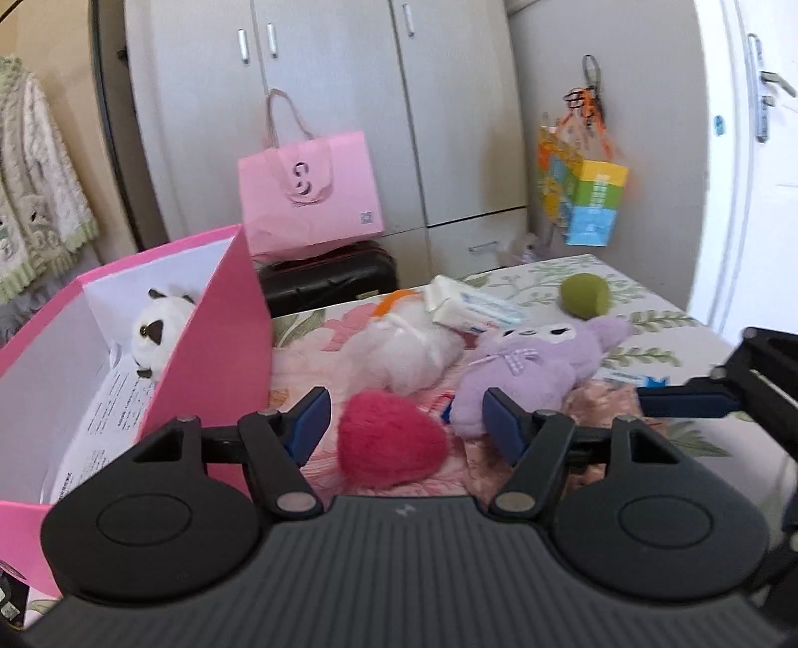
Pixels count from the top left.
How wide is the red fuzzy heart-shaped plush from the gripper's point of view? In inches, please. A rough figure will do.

It measures about 2 in.

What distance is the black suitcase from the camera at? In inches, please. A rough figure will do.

Around 32 in.

